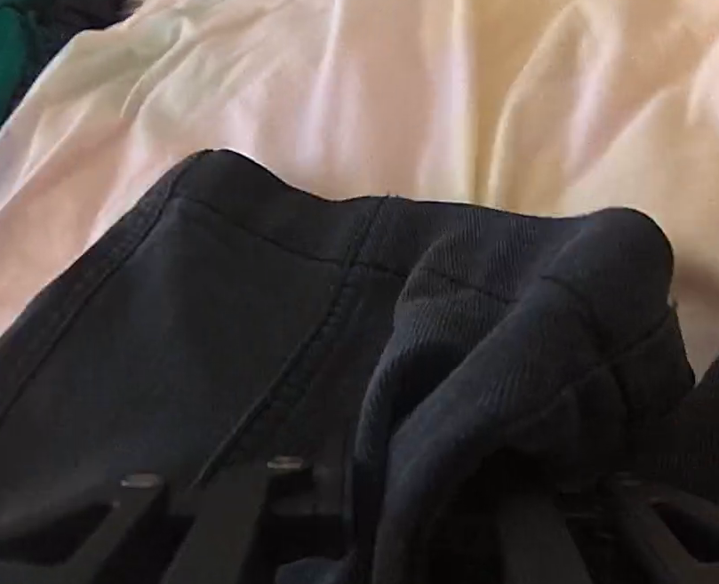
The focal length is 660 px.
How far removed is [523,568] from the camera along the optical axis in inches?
2.68

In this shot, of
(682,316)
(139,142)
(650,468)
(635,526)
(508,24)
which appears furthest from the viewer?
(139,142)

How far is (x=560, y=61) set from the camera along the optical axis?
0.211 m

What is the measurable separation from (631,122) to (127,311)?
166mm

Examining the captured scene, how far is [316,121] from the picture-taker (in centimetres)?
25.9

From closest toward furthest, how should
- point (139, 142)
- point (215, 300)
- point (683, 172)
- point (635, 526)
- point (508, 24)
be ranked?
point (635, 526) < point (683, 172) < point (215, 300) < point (508, 24) < point (139, 142)

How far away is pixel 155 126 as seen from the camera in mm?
324

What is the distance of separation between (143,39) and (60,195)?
0.129 m

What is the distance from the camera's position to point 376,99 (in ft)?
0.812

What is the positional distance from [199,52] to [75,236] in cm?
12.3

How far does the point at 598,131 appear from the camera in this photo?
187mm

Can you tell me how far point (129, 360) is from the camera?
19.0 centimetres

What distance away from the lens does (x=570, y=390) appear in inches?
3.54

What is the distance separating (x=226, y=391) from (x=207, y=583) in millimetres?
108

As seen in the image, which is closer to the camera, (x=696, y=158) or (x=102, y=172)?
(x=696, y=158)

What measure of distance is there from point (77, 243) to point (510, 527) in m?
0.282

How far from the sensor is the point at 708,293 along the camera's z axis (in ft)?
0.458

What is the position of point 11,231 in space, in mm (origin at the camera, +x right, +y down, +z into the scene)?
(-196, -33, 334)

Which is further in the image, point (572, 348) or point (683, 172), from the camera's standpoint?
point (683, 172)

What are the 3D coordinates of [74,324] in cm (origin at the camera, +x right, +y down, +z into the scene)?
(-9.4, 1.1, 20.4)

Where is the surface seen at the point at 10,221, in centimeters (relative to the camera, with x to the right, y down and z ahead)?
(-19.9, -3.9, 33.9)

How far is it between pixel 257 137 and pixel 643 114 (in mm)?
161

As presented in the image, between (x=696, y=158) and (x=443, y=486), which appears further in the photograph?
(x=696, y=158)
